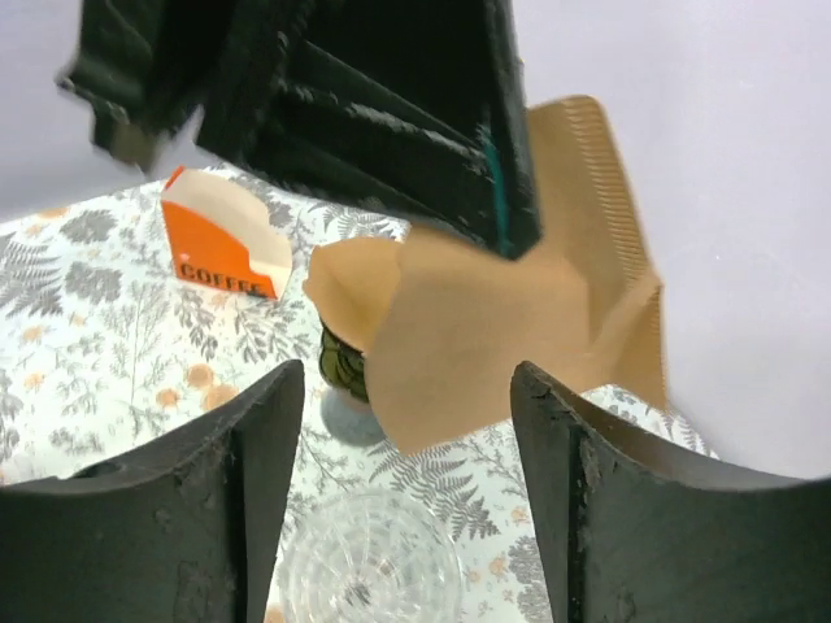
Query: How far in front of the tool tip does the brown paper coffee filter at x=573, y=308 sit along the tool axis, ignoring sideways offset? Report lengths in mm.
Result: 19
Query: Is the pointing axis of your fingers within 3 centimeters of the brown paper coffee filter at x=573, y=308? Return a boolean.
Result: False
